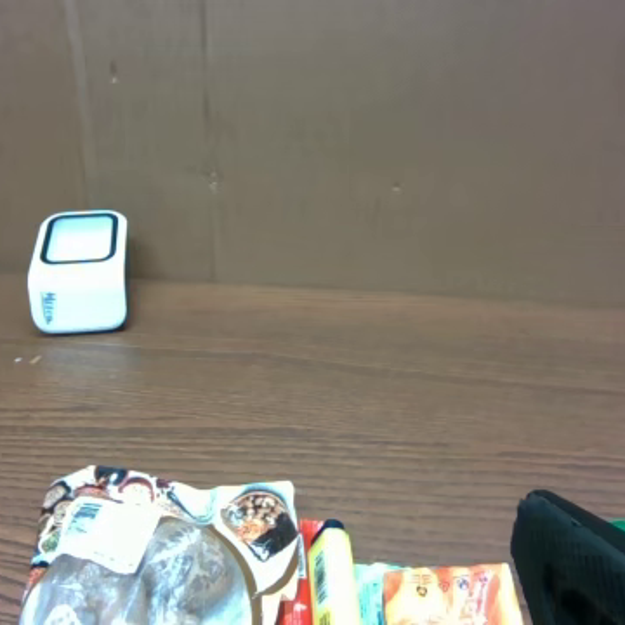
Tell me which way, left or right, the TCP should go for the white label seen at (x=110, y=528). left
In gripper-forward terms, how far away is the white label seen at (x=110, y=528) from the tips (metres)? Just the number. 0.14
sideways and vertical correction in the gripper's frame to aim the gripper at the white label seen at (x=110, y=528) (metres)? left: 0.07, down: 0.15
